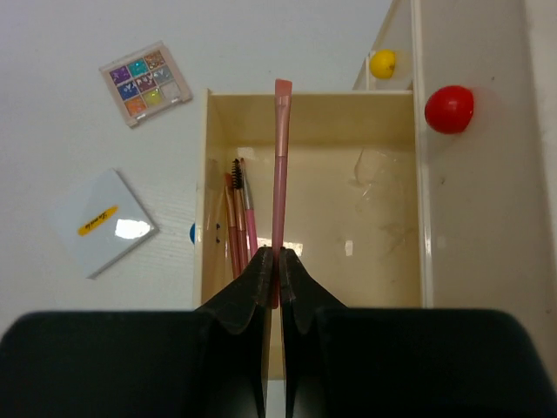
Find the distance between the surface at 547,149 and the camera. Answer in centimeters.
9.5 centimeters
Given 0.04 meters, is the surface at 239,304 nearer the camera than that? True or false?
False
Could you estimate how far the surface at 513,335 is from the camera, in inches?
1.3 inches
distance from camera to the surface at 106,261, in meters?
0.309 meters
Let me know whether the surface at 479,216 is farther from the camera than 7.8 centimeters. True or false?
True
